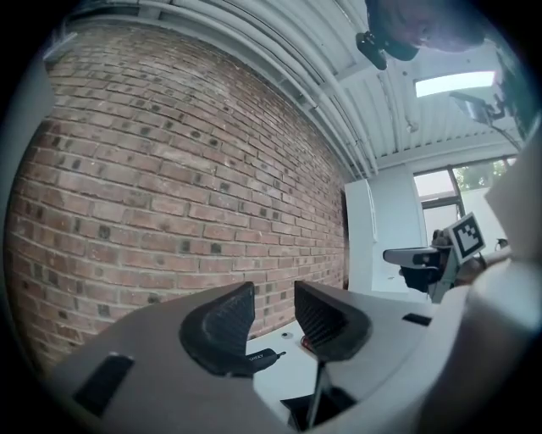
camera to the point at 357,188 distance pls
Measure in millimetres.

1238

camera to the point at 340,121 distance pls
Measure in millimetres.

1109

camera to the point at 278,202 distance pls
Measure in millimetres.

667

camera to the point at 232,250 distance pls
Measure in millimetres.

466

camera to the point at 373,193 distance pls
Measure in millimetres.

1967

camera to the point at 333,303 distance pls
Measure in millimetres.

60

